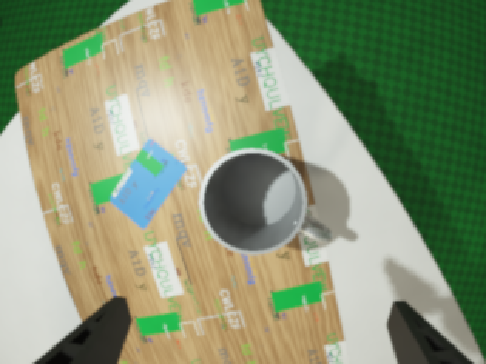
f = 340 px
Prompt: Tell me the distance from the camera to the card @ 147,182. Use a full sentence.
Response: The camera is separated from the card @ 147,182 by 355 millimetres.

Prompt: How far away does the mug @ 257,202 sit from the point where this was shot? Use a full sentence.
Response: From where the picture was taken, the mug @ 257,202 is about 343 millimetres away.

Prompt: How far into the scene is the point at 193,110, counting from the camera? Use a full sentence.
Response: The distance between the camera and the point at 193,110 comes out to 345 millimetres.

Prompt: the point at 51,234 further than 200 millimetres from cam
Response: yes

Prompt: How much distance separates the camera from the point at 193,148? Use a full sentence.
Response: Along the camera's viewing axis, the point at 193,148 is 348 millimetres out.

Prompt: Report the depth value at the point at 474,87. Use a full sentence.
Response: The photo places the point at 474,87 at a depth of 1083 millimetres.

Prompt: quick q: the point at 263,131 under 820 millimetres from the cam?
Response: yes

